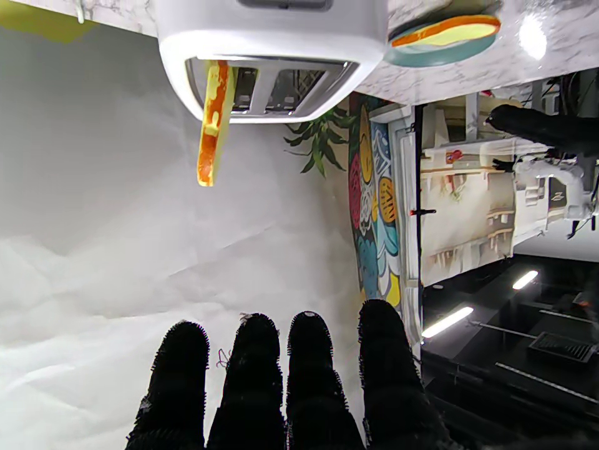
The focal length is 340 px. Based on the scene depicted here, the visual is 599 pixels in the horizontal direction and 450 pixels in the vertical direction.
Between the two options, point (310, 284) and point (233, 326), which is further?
point (310, 284)

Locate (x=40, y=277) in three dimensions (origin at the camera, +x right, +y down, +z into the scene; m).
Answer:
(-0.427, 0.086, 0.580)

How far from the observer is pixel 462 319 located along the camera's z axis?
4.897 m

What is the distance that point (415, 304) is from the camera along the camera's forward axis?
1369 millimetres

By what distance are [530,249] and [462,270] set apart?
3403 mm

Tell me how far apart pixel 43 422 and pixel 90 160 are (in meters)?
0.453

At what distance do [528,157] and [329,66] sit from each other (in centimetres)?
326.8

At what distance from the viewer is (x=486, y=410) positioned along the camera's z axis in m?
3.290

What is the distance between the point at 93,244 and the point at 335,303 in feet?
2.234

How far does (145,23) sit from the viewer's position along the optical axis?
0.488 m

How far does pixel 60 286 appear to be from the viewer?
0.596 m

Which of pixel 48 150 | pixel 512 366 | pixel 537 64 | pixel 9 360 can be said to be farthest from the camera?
pixel 512 366

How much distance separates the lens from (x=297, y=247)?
96.4cm

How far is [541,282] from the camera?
16.879ft

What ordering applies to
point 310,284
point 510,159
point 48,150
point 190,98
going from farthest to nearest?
1. point 510,159
2. point 310,284
3. point 48,150
4. point 190,98

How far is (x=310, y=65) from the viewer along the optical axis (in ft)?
0.695

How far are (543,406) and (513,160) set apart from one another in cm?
231.9

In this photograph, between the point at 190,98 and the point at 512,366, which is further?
the point at 512,366

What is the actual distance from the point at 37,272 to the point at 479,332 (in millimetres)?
4963

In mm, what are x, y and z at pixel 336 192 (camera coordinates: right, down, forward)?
(127, -109, 1163)

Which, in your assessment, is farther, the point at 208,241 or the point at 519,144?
the point at 519,144

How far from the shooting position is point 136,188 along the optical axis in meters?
0.690

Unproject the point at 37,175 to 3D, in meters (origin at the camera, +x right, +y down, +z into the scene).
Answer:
(-0.447, -0.085, 0.604)
